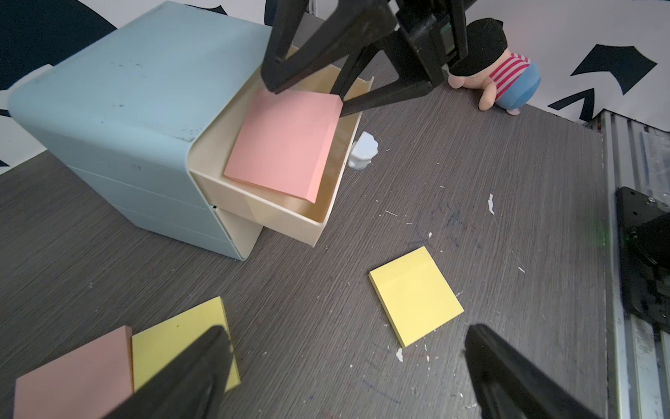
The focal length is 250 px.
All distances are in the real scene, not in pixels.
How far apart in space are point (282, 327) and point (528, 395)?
23.1 cm

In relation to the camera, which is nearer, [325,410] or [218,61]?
[218,61]

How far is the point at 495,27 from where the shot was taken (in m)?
0.433

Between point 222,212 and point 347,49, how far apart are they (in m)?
0.150

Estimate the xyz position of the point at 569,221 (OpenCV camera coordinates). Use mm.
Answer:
(337, 16, 354)

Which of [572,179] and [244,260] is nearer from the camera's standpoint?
[244,260]

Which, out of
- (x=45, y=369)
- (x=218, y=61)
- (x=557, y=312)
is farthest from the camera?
(x=557, y=312)

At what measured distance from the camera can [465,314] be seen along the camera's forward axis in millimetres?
281

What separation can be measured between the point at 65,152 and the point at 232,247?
13.8cm

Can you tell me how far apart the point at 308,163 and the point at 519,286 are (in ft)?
0.964

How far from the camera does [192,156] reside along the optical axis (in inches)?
6.56

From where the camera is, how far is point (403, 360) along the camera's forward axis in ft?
0.834

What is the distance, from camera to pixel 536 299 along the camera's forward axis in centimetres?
29.4

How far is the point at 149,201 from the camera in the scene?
0.220 m

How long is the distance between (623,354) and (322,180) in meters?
0.368

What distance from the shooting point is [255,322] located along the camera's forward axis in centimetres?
26.3

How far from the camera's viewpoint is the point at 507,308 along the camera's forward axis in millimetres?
287

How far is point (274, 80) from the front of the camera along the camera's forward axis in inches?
5.46

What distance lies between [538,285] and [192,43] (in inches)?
17.29

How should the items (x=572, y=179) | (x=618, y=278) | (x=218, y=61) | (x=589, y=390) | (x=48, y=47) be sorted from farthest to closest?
(x=572, y=179) → (x=48, y=47) → (x=618, y=278) → (x=589, y=390) → (x=218, y=61)

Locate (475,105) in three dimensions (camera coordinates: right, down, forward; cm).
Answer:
(27.6, -19.3, 48.0)

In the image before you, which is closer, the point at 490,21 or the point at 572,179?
the point at 572,179

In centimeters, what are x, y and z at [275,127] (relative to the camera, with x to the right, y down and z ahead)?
(-4.6, -5.9, 19.3)
